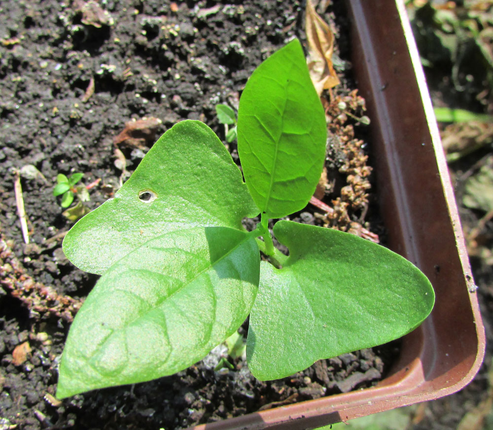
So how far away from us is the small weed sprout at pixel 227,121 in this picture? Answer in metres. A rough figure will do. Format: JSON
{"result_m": 0.14}
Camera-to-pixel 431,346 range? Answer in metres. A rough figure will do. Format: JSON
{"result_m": 0.13}
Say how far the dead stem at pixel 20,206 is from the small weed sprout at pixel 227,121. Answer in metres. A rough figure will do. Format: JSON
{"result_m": 0.06}
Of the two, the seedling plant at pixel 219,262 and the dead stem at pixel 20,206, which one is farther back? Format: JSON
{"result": "dead stem"}
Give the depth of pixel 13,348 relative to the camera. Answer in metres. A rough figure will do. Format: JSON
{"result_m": 0.13}
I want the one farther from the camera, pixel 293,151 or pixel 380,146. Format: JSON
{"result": "pixel 380,146"}
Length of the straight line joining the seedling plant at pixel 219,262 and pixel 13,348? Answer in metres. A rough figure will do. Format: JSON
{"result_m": 0.07}
